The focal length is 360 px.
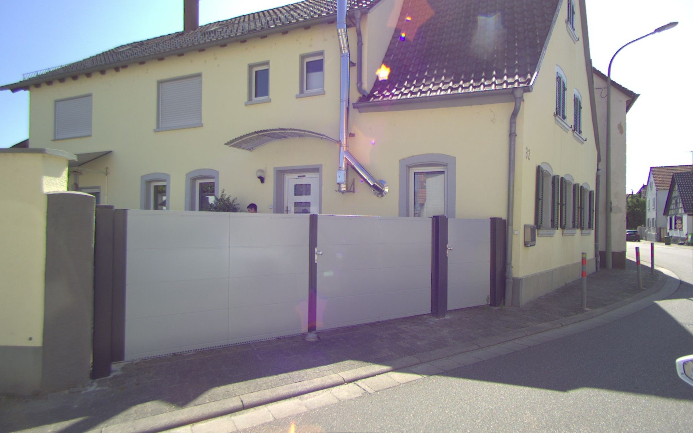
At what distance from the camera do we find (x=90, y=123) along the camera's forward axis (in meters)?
11.0

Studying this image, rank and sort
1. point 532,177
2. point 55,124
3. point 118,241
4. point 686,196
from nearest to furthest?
point 118,241, point 532,177, point 55,124, point 686,196

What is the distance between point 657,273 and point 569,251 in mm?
3542

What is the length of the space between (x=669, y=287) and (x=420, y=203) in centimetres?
683

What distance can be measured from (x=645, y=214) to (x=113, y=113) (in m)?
64.2

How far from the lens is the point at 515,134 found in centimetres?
663

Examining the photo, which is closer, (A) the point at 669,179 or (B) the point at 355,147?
(B) the point at 355,147

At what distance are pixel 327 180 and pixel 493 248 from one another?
378 centimetres

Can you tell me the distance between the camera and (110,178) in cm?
1067

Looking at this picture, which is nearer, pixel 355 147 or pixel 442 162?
pixel 442 162

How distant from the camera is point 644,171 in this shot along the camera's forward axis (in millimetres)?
51565

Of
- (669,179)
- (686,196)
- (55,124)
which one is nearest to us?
(55,124)

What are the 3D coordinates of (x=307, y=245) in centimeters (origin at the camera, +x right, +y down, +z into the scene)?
(-54, 33, 468)

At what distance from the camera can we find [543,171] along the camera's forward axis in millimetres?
8279

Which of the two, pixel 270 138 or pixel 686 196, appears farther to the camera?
pixel 686 196

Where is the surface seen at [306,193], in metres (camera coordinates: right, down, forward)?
(-1.04, -0.60, 8.60)

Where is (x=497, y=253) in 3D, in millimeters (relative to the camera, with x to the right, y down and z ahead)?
(2789, 610, 6656)

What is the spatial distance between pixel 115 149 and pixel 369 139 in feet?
25.9

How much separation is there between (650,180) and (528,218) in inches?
2201

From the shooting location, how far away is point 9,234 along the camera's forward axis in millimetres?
3131

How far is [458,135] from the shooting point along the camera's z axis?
7.06m

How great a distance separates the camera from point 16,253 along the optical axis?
123 inches

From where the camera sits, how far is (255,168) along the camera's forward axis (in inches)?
346
